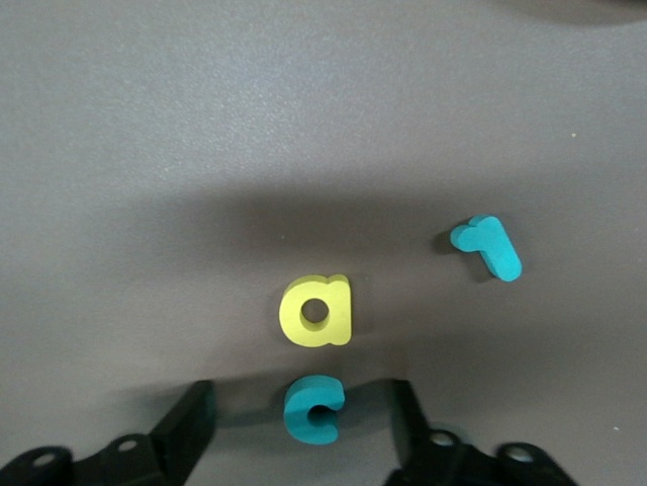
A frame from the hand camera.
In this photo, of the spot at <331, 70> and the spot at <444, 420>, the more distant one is the spot at <444, 420>.
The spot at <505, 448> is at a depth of 105 millimeters.
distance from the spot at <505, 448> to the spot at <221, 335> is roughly 98 millimeters
